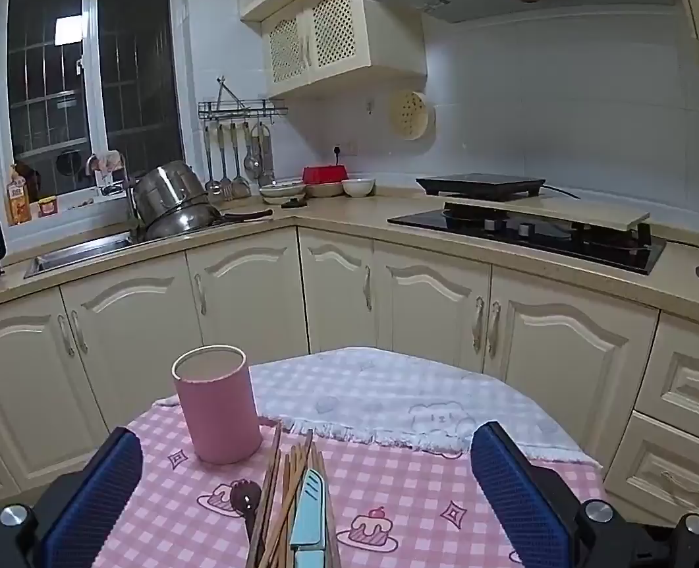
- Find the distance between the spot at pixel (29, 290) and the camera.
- 909 mm
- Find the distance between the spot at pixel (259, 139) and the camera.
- 1875 mm
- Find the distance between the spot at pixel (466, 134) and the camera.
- 1446 mm
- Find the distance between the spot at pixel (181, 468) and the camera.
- 380 mm
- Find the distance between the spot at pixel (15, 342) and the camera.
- 895 mm
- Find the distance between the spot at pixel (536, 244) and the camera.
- 858 mm
